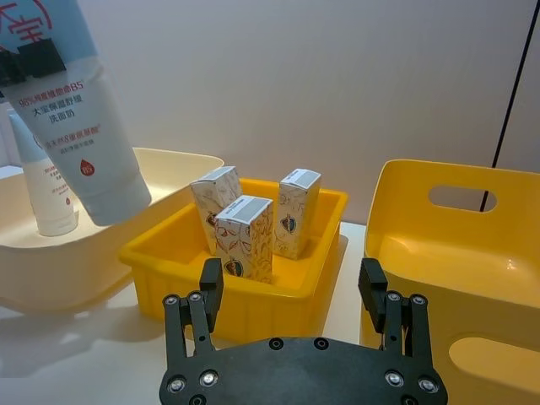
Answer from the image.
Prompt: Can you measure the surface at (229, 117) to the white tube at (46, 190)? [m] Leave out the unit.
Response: 0.284

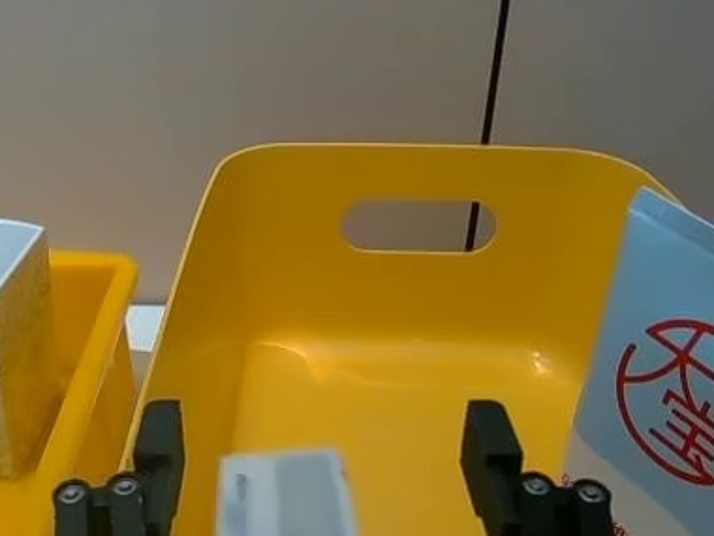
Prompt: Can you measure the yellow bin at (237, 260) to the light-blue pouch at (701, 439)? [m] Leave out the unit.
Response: 0.240

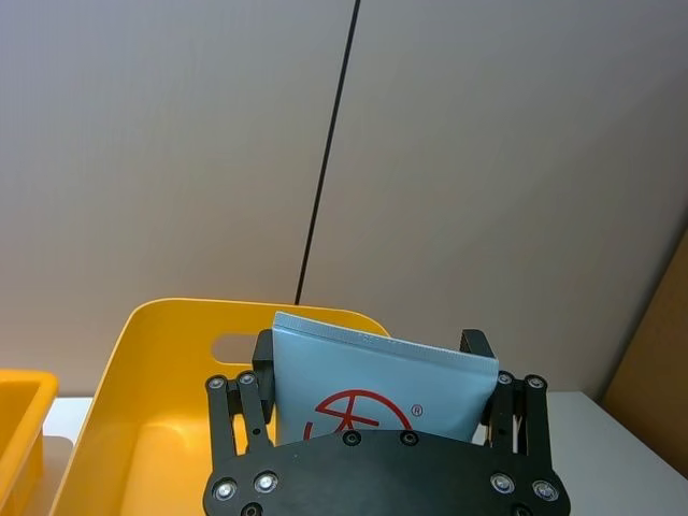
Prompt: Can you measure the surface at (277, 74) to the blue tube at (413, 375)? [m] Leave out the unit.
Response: 0.267

